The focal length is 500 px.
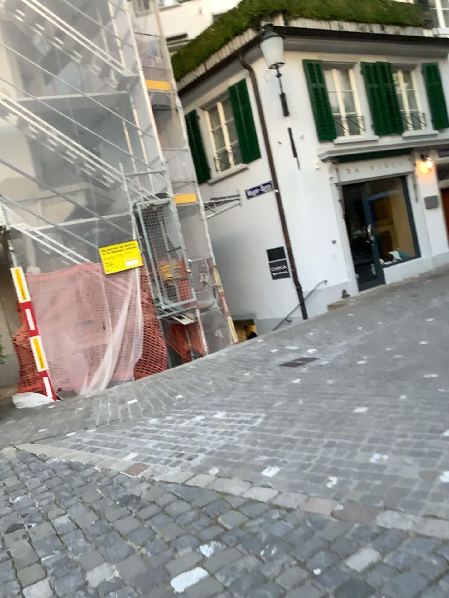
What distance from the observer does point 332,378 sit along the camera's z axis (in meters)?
4.91

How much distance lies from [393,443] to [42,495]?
251 centimetres

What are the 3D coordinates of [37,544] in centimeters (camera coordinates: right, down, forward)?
(-108, 146, 288)

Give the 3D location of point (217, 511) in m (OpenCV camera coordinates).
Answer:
(-0.03, 1.25, 2.84)

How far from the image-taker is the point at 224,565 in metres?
2.32

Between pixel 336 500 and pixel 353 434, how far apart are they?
85 cm

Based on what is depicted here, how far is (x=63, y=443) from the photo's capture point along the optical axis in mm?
4824

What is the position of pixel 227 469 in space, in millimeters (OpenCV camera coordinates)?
(23, 1204, 3373)

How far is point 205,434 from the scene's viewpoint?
4.15 meters

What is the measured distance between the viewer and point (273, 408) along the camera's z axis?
14.5ft

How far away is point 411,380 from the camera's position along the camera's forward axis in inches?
170

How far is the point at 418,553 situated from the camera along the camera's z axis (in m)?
2.09

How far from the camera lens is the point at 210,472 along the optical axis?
3395 mm

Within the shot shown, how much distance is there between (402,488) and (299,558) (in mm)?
728

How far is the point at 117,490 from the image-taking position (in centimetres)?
344
